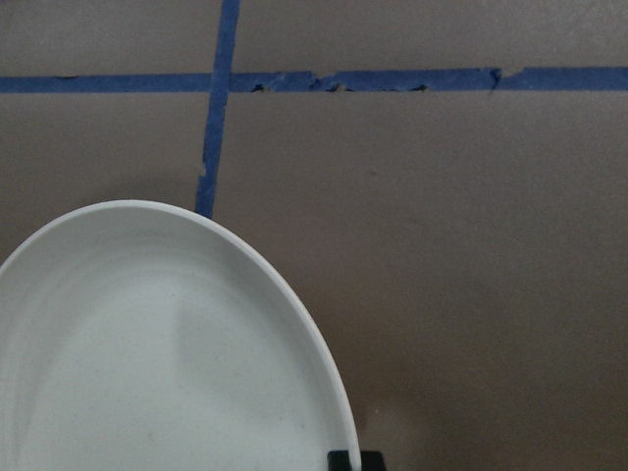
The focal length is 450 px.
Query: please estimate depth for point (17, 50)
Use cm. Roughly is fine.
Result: 26 cm
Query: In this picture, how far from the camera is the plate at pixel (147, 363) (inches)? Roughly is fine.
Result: 8 in
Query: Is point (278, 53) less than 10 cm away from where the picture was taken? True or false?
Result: false
